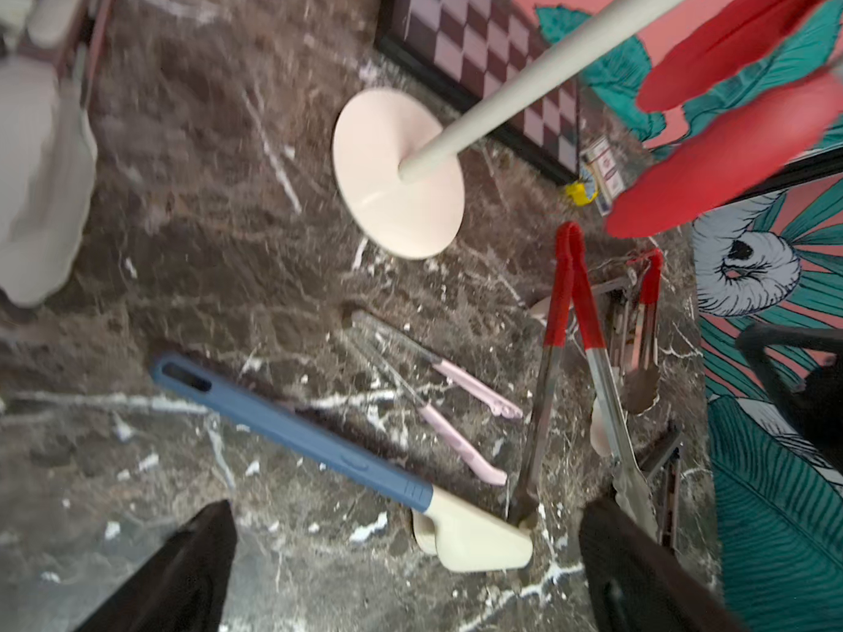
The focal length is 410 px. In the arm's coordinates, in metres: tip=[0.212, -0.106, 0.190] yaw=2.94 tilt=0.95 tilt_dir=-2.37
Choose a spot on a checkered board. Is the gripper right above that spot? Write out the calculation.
Checkered board: pixel (458, 34)
Spot straight below the gripper: (206, 454)
Error right in the picture ≈ 0.172 m
Error up in the picture ≈ 0.341 m
Picture right, in the arm's axes = (cos(yaw), sin(yaw)) = (cos(2.94), sin(2.94)) = (-0.980, 0.200)
Picture up, in the arm's axes = (-sin(yaw), cos(yaw)) = (-0.200, -0.980)
Move = error right × picture right + error up × picture up = 0.172 × (-0.980, 0.200) + 0.341 × (-0.200, -0.980) = (-0.237, -0.300) m
Goal = tip + move = (0.212, -0.106) + (-0.237, -0.300) = (-0.025, -0.406) m
Length of the move = √((-0.237)² + (-0.300)²) = 0.382 m
Lined up (within 0.02 m)? 0.382 ≥ 0.02, so no
